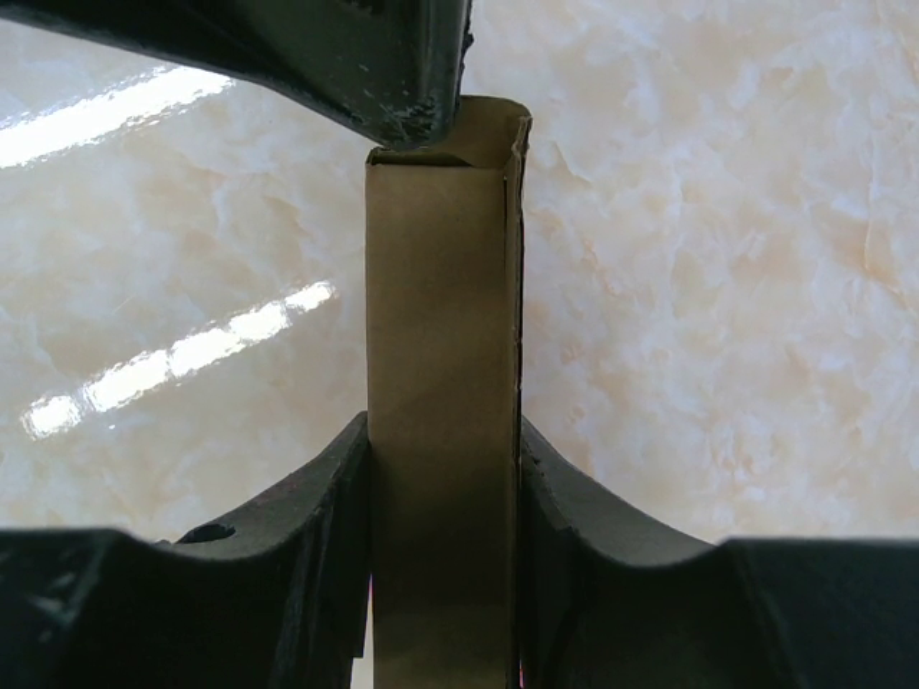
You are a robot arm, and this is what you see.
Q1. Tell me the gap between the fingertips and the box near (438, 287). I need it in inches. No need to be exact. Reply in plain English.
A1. Distance is 2 in.

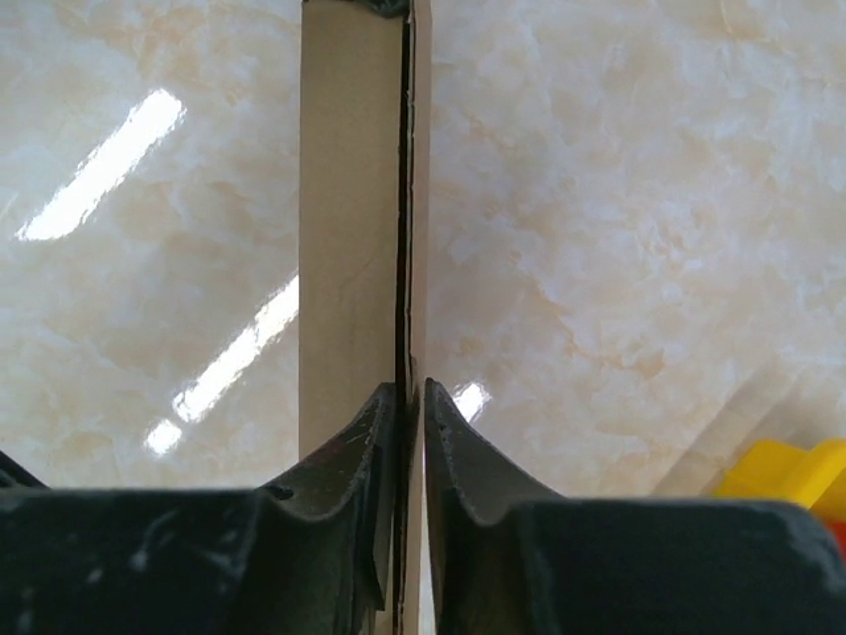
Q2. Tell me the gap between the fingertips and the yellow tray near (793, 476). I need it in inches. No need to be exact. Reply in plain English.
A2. Distance is 9 in.

